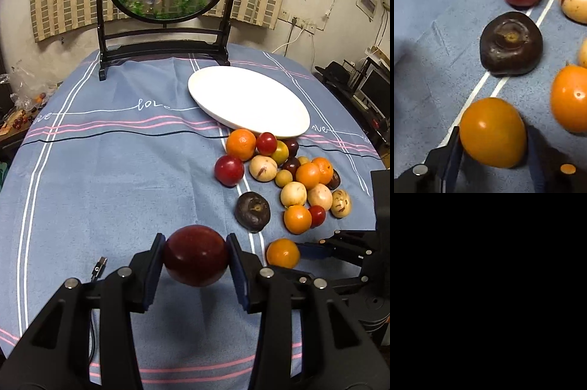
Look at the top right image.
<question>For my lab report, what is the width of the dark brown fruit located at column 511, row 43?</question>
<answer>4.3 cm</answer>
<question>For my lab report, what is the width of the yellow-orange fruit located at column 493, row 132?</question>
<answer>3.7 cm</answer>
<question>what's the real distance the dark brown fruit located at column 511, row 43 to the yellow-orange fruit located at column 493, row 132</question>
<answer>6.1 cm</answer>
